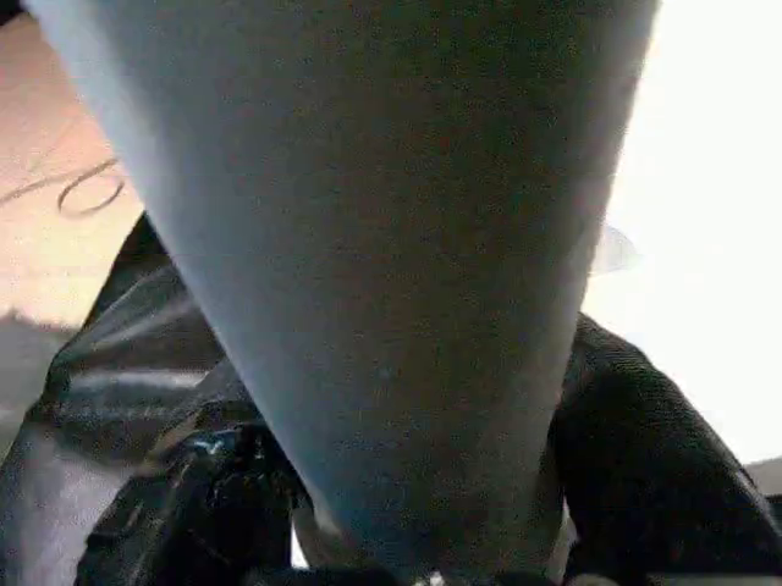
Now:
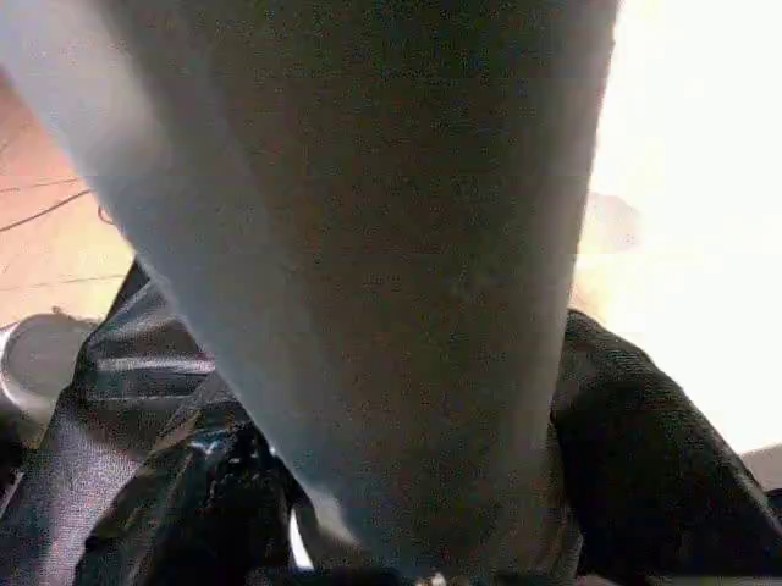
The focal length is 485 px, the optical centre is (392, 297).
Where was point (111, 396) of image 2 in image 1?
[86, 411]
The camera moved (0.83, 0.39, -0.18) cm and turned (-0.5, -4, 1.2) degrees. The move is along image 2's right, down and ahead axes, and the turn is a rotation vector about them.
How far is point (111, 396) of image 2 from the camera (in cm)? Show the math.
Same point in image 1: (86, 411)
Lens distortion: small
Without the rotation = (86, 411) rotated by (0.5, 4, -1.2) degrees = (134, 408)
Parallax in x = 134 - 111 = 23 px
Pixels from centre = 134 - 392 = -258 px
Depth = (focal length × move right - pixels from centre × move ahead) / parallax = (485 × 0.83 - (-258) × (-0.18)) / 23 = (402.55 - 46.44) / 23 = 356.11 / 23 = 15.5 cm
